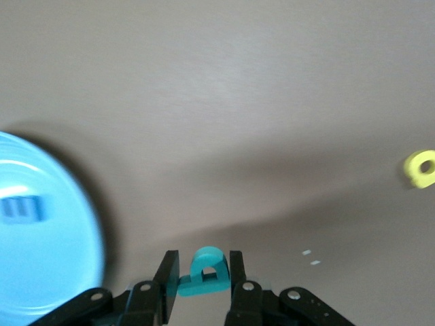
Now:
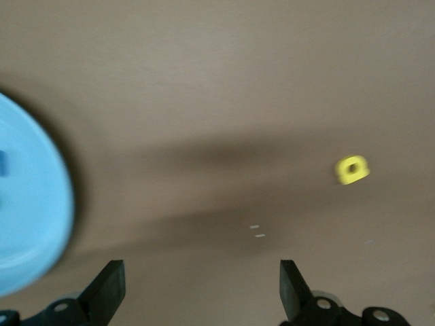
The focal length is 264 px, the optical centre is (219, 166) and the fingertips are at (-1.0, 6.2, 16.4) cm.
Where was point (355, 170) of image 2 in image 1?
[431, 169]
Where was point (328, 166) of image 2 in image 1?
[395, 167]
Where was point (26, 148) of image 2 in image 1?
[59, 191]
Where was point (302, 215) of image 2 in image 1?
[367, 233]
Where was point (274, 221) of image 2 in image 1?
[331, 244]
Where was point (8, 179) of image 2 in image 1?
[47, 223]
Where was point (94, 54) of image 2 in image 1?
[108, 87]
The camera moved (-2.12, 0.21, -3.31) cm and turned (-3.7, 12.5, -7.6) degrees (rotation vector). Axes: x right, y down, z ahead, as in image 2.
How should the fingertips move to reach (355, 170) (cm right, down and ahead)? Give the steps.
In image 1: (431, 169)
Lens distortion: small
Without the rotation = (431, 169) rotated by (3.7, -12.5, 7.6) degrees = (348, 173)
Shift in x = 348 − 355 = -7 px, too small to triangulate
Depth ≈ 25.7 cm
Right of the camera = (x − centre x) × depth ÷ focal length = (355 − 219) × 25.7 ÷ 264 = 13.2 cm
Down from the camera = (y − centre y) × depth ÷ focal length = (170 − 166) × 25.7 ÷ 264 = 0.4 cm
Offset = (right, down, depth) − fingertips = (13.2, 0.4, 25.7) − (-1.0, 6.2, 16.4) = (14.2, -5.8, 9.3) cm
Between the fingers? no
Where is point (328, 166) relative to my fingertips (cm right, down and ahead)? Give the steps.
In image 1: (395, 167)
Lens distortion: small
Without the rotation = (395, 167) rotated by (3.7, -12.5, 7.6) degrees = (321, 168)
Shift in x = 321 − 328 = -7 px, too small to triangulate
Depth ≈ 25.8 cm
Right of the camera = (x − centre x) × depth ÷ focal length = (328 − 219) × 25.8 ÷ 264 = 10.7 cm
Down from the camera = (y − centre y) × depth ÷ focal length = (166 − 166) × 25.8 ÷ 264 = 0.0 cm
Offset = (right, down, depth) − fingertips = (10.7, 0.0, 25.8) − (-1.0, 6.2, 16.4) = (11.7, -6.2, 9.4) cm
Between the fingers? no
